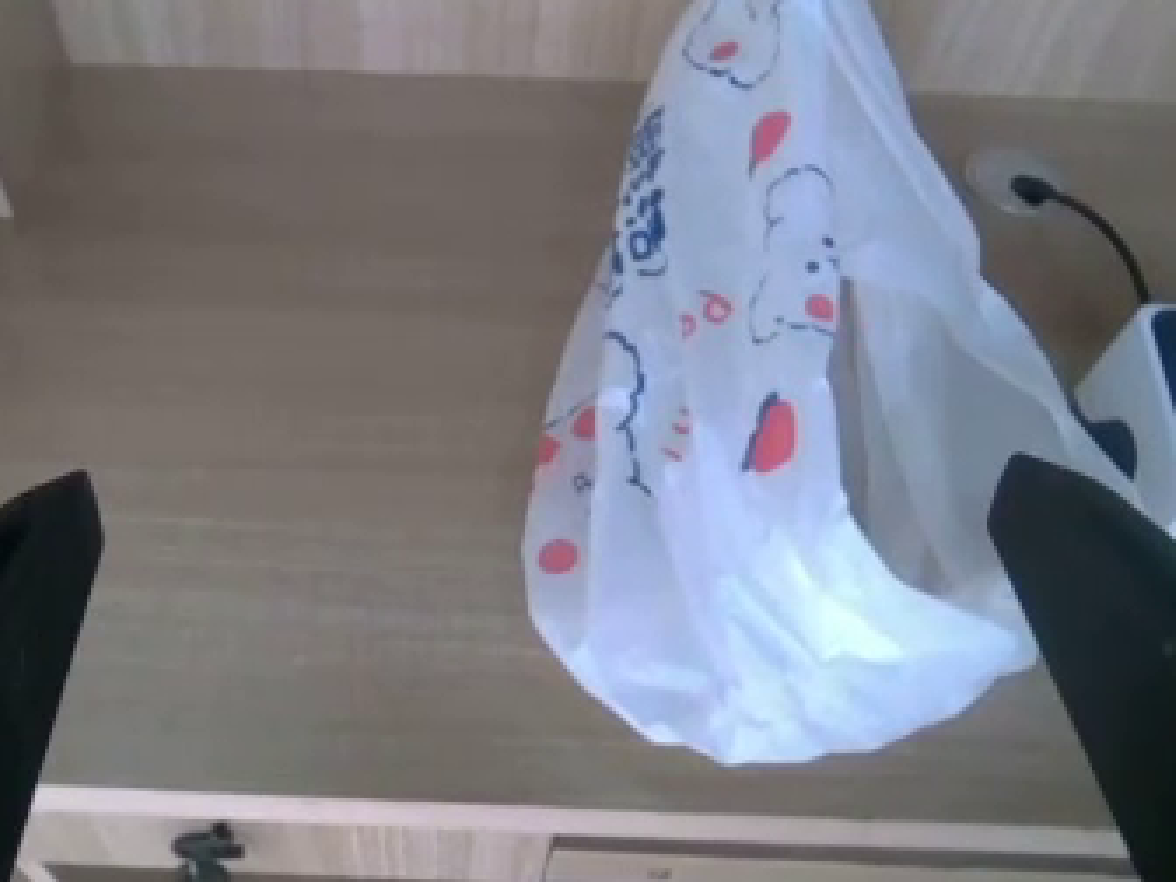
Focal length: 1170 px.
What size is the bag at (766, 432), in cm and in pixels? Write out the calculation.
True span ~ 26.8 cm
Edges: (626, 167), (923, 727)
Span in the image = sqrt((923 - 626)**2 + (727 - 167)**2) = 634 px
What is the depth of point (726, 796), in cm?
46.3
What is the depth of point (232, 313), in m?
0.608
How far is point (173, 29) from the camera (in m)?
0.703
